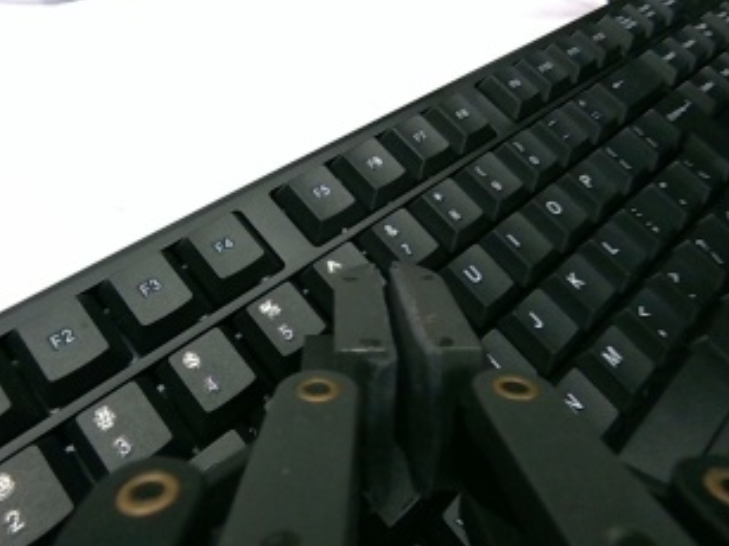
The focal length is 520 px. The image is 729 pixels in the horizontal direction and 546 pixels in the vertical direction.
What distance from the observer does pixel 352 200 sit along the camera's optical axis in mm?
130

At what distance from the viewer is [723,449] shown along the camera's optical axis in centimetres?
13.1

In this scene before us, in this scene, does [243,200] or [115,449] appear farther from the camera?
[243,200]

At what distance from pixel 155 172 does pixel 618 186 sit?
14.0 cm

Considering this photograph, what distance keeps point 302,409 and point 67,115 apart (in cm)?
13.8

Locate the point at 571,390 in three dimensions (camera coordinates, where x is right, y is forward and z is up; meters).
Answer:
(0.048, 0.122, -0.027)

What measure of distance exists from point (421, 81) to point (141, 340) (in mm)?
145

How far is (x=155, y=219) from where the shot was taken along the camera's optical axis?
0.141 metres

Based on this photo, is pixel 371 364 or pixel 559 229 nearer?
pixel 371 364

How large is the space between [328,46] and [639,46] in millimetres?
127

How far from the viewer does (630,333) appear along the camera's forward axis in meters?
0.135

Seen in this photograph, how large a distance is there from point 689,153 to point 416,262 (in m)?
0.118

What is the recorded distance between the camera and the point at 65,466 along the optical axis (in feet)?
0.292

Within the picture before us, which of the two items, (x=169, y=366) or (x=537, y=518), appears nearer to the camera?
(x=537, y=518)

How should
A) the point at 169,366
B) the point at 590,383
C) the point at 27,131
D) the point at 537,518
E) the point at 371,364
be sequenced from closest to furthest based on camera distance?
the point at 537,518 → the point at 371,364 → the point at 169,366 → the point at 590,383 → the point at 27,131

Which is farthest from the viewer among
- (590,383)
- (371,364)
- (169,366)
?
(590,383)

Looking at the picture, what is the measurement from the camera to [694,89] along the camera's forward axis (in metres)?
0.200

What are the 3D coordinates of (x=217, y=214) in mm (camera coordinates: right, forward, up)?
(-36, 123, 14)

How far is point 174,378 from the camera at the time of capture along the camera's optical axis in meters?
0.100

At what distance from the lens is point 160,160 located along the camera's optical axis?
15.1 cm

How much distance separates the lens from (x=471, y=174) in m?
0.147

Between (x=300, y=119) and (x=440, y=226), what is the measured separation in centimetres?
6.8

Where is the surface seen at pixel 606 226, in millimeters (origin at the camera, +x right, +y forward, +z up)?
(70, 151, 13)
